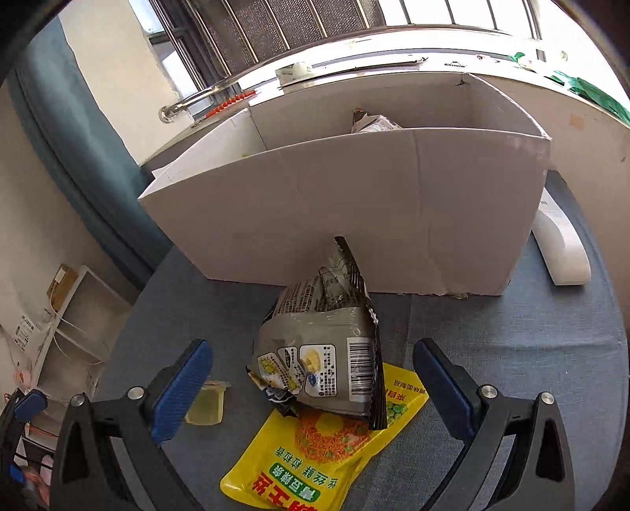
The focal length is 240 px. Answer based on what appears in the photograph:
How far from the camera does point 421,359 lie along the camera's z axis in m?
0.093

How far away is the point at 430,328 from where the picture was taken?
0.143 meters

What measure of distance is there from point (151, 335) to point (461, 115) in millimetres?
434

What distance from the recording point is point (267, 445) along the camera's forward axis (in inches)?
4.65

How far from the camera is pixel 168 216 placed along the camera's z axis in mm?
169

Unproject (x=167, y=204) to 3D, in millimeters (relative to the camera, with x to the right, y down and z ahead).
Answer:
(-107, -51, 155)

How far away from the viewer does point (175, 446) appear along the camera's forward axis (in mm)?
138

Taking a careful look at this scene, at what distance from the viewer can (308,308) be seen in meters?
0.123

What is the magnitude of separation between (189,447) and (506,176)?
0.260m

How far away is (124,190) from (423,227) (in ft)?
2.043

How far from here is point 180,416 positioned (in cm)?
6.7

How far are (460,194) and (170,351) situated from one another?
0.263 meters

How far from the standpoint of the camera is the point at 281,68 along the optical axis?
1.450 feet

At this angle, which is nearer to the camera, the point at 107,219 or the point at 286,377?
the point at 286,377

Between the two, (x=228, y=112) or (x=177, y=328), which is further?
(x=228, y=112)

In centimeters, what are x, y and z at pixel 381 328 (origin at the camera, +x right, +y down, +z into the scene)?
(4.8, 3.9, 15.6)

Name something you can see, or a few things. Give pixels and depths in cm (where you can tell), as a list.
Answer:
- white remote (559, 244)
- white shelf (67, 315)
- crumpled grey snack bag (319, 354): 10.6 cm
- white cardboard box (354, 204): 11.3 cm
- yellow snack packet (311, 460): 9.8 cm
- clear jelly cup (207, 405)

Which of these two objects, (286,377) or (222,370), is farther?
(222,370)
